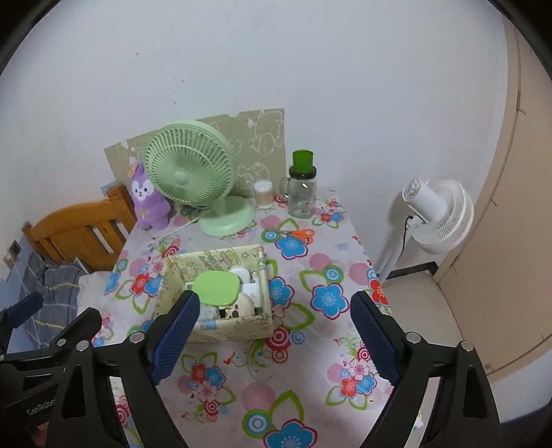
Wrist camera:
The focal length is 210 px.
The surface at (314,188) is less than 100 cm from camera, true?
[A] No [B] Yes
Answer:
[B]
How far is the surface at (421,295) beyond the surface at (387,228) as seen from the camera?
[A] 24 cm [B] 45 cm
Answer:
[A]
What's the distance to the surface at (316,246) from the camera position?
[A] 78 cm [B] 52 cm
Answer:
[B]
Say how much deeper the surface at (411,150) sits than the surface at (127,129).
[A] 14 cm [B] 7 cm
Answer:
[A]
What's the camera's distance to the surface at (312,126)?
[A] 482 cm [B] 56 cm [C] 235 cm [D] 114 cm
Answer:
[B]
